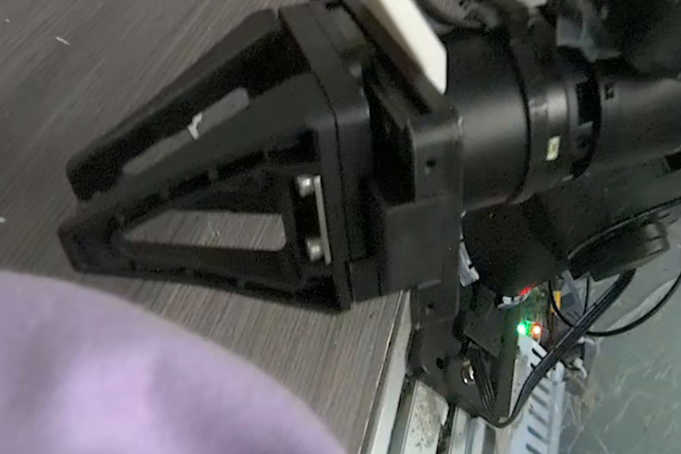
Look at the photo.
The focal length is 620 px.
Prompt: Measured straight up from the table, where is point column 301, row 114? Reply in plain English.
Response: It's 0.159 m up.

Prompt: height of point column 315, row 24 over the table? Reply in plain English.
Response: Its height is 0.159 m.

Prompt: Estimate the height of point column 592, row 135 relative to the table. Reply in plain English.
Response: It's 0.176 m up.

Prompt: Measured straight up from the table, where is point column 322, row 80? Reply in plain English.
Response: It's 0.162 m up.

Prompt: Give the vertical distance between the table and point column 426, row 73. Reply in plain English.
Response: It's 0.177 m up.

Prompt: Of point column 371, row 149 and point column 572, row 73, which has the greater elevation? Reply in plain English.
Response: Point column 572, row 73 is higher.

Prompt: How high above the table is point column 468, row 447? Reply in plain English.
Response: Its height is 0.000 m.

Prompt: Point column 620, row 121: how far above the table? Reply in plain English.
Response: Its height is 0.184 m.

